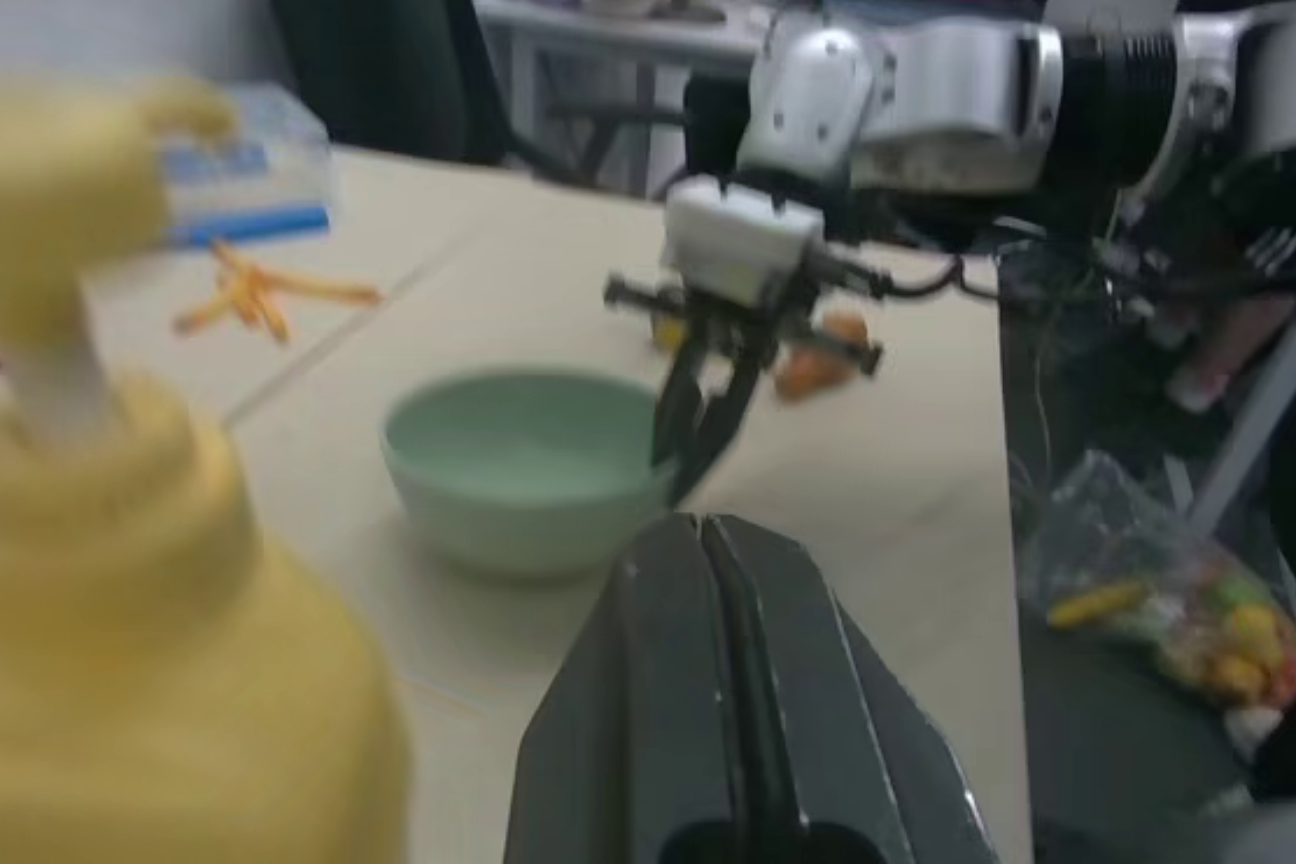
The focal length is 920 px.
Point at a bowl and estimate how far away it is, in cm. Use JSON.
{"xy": [534, 464], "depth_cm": 41.4}
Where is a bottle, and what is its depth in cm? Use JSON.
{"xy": [152, 732], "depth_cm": 9.6}
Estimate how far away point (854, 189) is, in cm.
35.3
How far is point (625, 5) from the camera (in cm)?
122.7
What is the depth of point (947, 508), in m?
0.447
